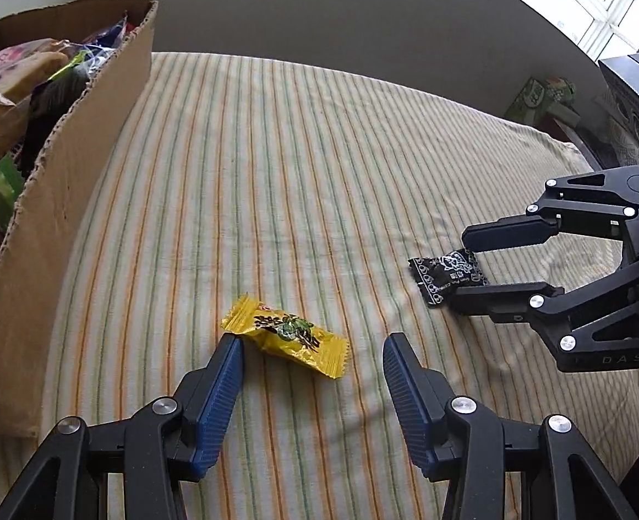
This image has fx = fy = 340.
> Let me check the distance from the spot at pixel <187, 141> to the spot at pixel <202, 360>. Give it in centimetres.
about 12.9 cm
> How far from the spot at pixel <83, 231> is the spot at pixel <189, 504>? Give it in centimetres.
about 12.5 cm
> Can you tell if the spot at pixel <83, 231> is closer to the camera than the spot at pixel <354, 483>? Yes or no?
no
